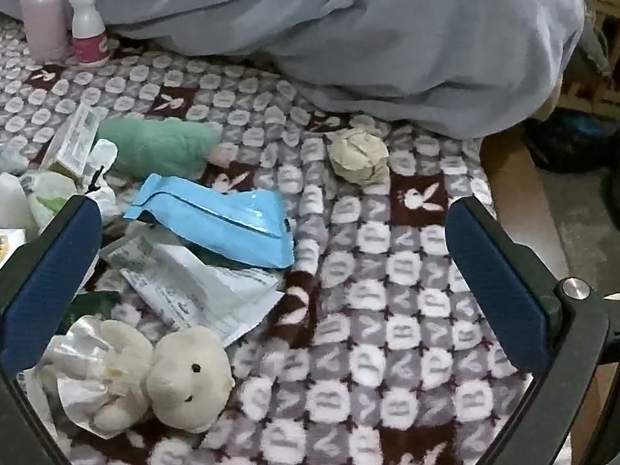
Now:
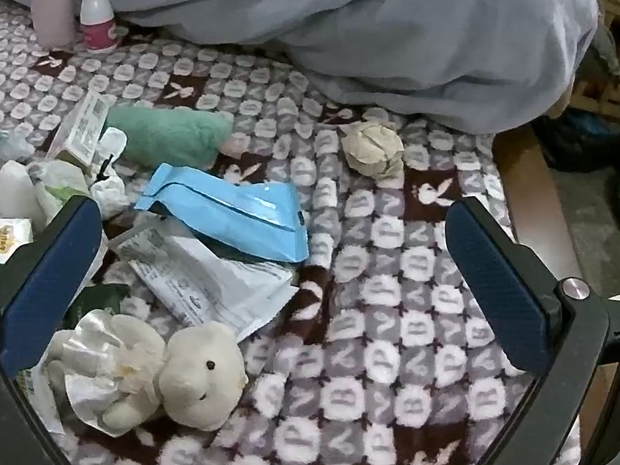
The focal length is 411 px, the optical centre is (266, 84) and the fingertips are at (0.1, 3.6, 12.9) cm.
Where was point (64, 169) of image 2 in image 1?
[56, 181]
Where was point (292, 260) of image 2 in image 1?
[278, 266]
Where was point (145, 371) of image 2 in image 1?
[132, 373]
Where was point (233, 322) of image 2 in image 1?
[219, 327]
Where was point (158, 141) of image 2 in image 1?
[145, 151]
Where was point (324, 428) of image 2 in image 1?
[309, 430]
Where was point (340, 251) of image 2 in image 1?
[326, 257]
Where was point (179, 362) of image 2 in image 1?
[165, 365]
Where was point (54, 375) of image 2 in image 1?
[47, 379]
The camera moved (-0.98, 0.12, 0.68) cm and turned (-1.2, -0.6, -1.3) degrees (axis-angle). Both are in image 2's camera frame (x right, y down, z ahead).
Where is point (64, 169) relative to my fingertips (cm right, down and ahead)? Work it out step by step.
Same point in image 1: (56, 181)
Lens distortion: too large to triangulate
Estimated depth ≈ 28.9 cm
Right of the camera ≈ -15.8 cm
Down from the camera ≈ 6.7 cm
From the fingertips = (right, down, depth) − fingertips = (-15.8, 6.7, 28.9) − (0.1, 3.6, 12.9) = (-15.9, 3.1, 16.0) cm
Would the fingertips close on that exact spot? no
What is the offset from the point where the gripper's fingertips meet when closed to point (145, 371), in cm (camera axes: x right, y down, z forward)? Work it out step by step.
Same point in image 1: (132, 373)
Lens distortion: too large to triangulate
Estimated depth ≈ 16.5 cm
Right of the camera ≈ -6.2 cm
Down from the camera ≈ 14.5 cm
From the fingertips = (right, down, depth) − fingertips = (-6.2, 14.5, 16.5) − (0.1, 3.6, 12.9) = (-6.3, 10.9, 3.6) cm
Would the fingertips close on that exact spot? no
